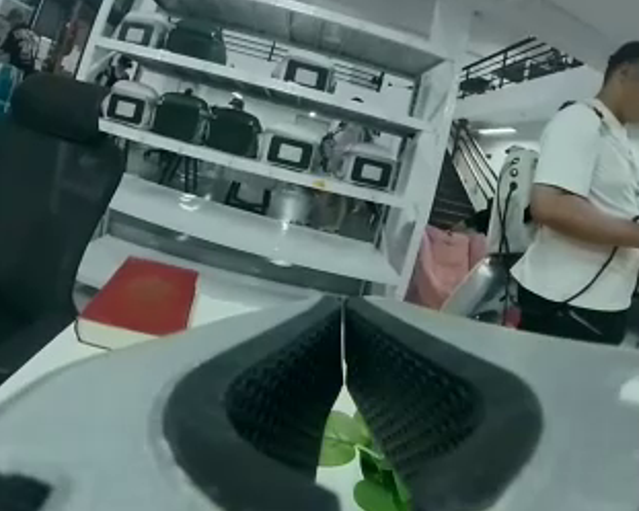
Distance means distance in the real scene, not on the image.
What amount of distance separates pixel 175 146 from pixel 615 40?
12.568ft

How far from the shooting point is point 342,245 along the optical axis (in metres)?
2.03

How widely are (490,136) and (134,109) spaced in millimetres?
6590

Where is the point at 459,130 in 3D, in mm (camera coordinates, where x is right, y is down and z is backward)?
(3096, -2611, -5990)

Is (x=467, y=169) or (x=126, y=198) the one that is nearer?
(x=126, y=198)

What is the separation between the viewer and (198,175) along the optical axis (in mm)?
3626

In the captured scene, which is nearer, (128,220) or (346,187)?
(346,187)

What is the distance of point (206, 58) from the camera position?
135.8 cm

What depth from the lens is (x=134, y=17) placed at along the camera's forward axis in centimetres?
126.0

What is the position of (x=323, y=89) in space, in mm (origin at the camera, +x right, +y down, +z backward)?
(13, -873, -1478)

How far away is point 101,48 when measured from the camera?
123.9 cm

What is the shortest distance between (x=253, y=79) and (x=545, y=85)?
16.140ft

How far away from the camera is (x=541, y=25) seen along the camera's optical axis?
173.4cm

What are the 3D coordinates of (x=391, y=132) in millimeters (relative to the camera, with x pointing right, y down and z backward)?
(461, -769, -1827)

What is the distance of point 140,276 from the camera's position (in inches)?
25.13

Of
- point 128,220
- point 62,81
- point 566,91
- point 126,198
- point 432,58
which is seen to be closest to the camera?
point 62,81

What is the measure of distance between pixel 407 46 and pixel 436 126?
1.629ft

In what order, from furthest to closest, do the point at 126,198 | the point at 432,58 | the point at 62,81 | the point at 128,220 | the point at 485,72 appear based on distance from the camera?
1. the point at 485,72
2. the point at 128,220
3. the point at 126,198
4. the point at 432,58
5. the point at 62,81

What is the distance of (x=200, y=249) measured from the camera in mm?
2203

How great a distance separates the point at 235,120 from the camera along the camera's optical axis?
155.5cm

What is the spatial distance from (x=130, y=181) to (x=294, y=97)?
1.26 metres

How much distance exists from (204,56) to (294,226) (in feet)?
3.98

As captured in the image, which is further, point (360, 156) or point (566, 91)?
point (566, 91)
